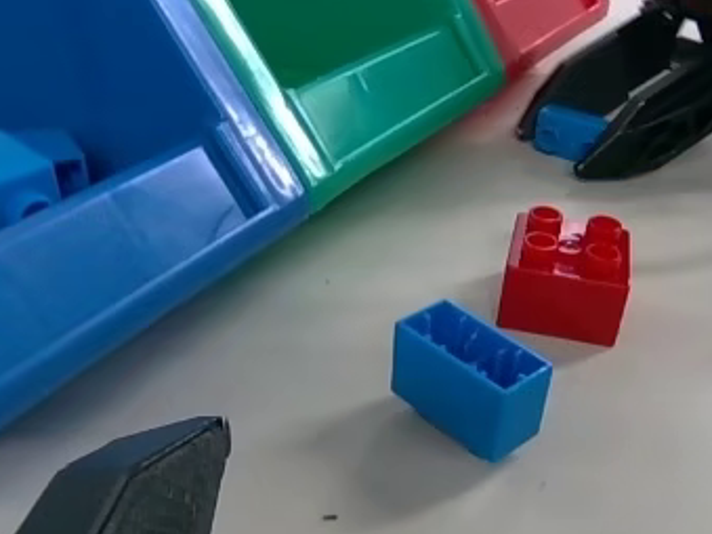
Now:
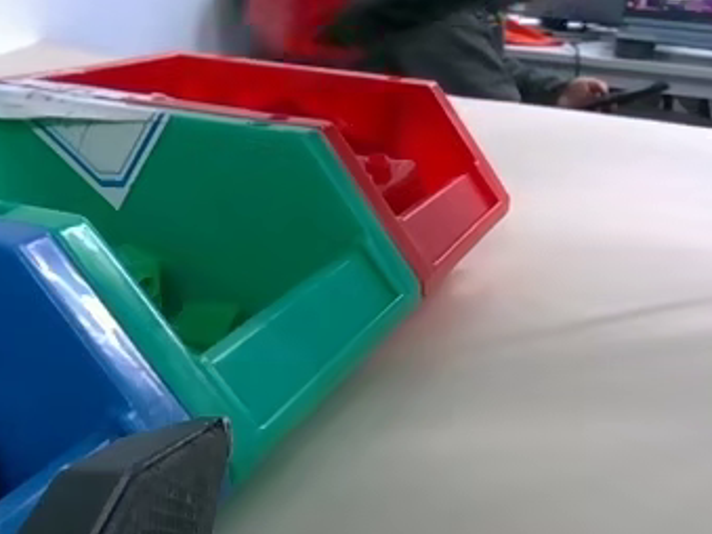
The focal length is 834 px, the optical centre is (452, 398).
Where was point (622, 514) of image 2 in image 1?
[670, 287]
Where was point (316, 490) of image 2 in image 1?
[386, 240]
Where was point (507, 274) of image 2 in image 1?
hidden
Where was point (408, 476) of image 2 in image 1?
[473, 237]
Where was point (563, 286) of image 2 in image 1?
hidden
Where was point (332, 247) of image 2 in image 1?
[423, 19]
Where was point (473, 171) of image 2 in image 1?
out of view
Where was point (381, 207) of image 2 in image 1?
out of view
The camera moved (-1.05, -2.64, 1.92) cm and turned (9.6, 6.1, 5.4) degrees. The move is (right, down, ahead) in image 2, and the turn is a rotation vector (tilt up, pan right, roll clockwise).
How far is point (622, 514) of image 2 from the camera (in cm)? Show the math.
Same point in image 1: (670, 287)
Lens distortion: small
Without the rotation = (670, 287) rotated by (-9.6, -6.1, -5.4) degrees = (571, 413)
Disparity in y = 413 − 514 = -101 px
Pixels from centre = 413 − 398 = 15 px
Depth = (focal length × move down − pixels from centre × move ahead) / disparity = (834 × (-2.64) − 15 × 1.92) / (-101) = (-2201.76 − 28.8) / (-101) = -2230.56 / (-101) = 22.1 cm
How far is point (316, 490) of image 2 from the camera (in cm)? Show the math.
Same point in image 1: (386, 240)
Lens distortion: small
Without the rotation = (386, 240) rotated by (-9.6, -6.1, -5.4) degrees = (289, 391)
Disparity in y = 391 − 490 = -99 px
Pixels from centre = 391 − 398 = -7 px
Depth = (focal length × move down − pixels from centre × move ahead) / disparity = (834 × (-2.64) − (-7) × 1.92) / (-99) = (-2201.76 − (-13.44)) / (-99) = -2188.32 / (-99) = 22.1 cm
